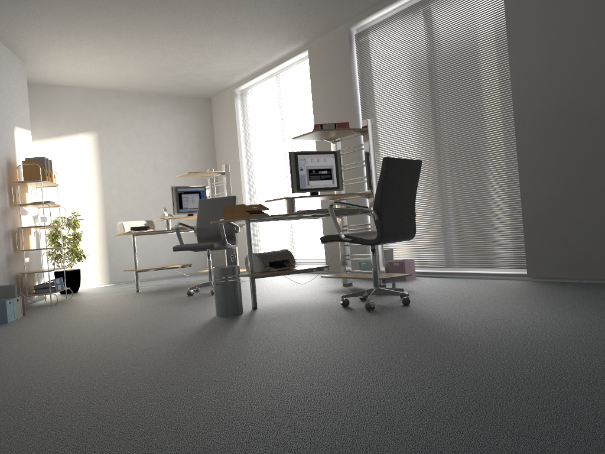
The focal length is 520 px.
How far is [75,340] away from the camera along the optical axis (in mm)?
3463

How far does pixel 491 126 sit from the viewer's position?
4.81 m

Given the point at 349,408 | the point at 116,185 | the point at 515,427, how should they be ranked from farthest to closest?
the point at 116,185, the point at 349,408, the point at 515,427

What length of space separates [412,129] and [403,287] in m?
1.82

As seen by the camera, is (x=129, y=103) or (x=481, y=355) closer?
(x=481, y=355)

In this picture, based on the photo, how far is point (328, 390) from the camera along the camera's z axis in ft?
6.41

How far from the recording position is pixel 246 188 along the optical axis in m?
8.48

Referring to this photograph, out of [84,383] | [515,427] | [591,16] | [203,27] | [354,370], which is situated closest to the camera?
[515,427]

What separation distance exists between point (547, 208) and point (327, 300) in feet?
6.53

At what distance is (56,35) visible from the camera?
231 inches

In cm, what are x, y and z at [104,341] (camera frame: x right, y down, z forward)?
(-126, 73, 333)

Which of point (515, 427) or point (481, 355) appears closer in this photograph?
point (515, 427)

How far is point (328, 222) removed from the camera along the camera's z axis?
6.72m

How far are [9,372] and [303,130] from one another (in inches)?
203

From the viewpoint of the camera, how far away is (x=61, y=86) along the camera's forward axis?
7.66 metres

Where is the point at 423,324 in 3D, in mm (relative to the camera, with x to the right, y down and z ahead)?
(695, 563, 3015)

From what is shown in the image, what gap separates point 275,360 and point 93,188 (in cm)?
628

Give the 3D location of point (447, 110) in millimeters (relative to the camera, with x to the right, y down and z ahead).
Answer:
(1440, -1158, 5201)

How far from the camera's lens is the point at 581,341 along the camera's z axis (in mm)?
2355

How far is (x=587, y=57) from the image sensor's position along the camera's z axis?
13.2 ft

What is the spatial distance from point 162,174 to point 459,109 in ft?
16.8

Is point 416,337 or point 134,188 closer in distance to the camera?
point 416,337

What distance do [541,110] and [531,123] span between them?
0.14 metres
